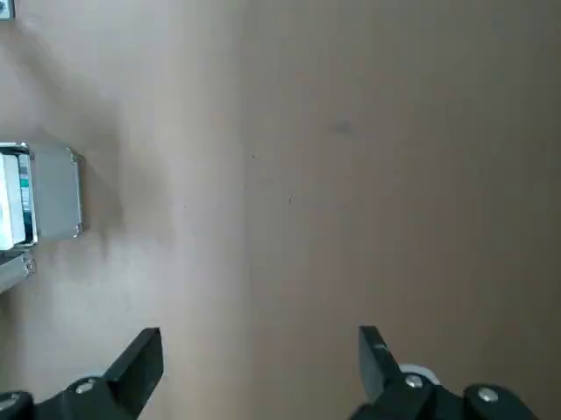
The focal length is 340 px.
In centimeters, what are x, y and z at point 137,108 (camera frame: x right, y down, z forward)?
(-26.1, -18.7, 60.9)

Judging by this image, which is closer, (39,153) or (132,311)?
(39,153)

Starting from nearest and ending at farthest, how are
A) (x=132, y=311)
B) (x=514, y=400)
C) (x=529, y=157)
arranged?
(x=514, y=400)
(x=529, y=157)
(x=132, y=311)

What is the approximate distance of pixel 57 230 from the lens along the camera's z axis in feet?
1.841

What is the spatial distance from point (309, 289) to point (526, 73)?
1.712 ft

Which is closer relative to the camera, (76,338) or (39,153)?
(39,153)

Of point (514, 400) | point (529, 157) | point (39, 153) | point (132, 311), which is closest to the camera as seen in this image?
point (514, 400)

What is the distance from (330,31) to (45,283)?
0.708 meters

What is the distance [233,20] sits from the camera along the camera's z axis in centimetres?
58.5

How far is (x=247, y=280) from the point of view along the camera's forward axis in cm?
62.7

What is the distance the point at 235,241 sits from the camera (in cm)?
62.1

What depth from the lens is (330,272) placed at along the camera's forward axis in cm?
61.7

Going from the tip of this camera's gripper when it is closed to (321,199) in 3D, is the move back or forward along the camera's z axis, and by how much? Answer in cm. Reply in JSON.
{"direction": "forward", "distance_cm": 44.9}

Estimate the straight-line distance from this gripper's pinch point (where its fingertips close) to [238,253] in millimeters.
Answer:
473

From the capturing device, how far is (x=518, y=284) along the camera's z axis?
0.597 meters

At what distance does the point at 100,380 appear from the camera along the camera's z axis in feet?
0.337

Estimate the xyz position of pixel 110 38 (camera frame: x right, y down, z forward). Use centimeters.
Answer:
(-30.6, -30.9, 60.1)

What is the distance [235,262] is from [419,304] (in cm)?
34.4

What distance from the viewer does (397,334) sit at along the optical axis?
0.620 metres

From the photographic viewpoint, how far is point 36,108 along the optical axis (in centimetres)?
62.1

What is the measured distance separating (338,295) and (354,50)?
0.432 m

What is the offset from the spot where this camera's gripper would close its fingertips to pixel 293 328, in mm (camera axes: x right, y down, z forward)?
(30, 164, 475)

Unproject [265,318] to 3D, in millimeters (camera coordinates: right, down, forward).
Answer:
(-31, 199, 632)

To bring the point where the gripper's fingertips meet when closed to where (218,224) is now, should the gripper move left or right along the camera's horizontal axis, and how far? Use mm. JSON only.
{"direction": "left", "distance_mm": 106}

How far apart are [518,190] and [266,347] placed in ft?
1.740

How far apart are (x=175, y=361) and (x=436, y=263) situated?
52.3 centimetres
